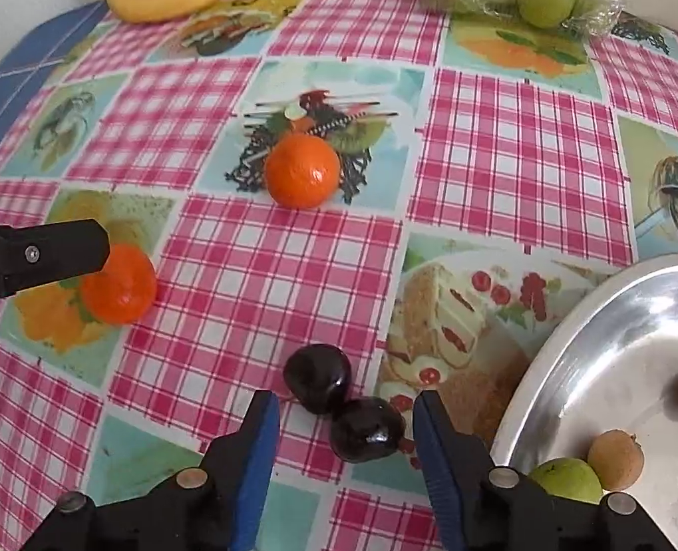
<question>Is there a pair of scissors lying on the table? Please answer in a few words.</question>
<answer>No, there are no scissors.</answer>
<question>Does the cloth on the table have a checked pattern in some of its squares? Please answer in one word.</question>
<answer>Yes</answer>
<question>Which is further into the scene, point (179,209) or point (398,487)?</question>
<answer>point (179,209)</answer>
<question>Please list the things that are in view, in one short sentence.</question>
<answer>The view shows two orange fruits, two dark glossy round fruits, a metal bowl holding a green fruit and a brown fruit, part of a yellow object, green fruit in clear plastic, a patterned tablecloth and parts of a gripper.</answer>
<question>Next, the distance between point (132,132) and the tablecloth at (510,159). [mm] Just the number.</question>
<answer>252</answer>
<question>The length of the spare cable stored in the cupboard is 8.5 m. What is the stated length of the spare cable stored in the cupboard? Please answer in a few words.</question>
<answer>It is 8.5 m.</answer>
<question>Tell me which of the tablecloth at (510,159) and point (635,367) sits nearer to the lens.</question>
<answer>point (635,367)</answer>
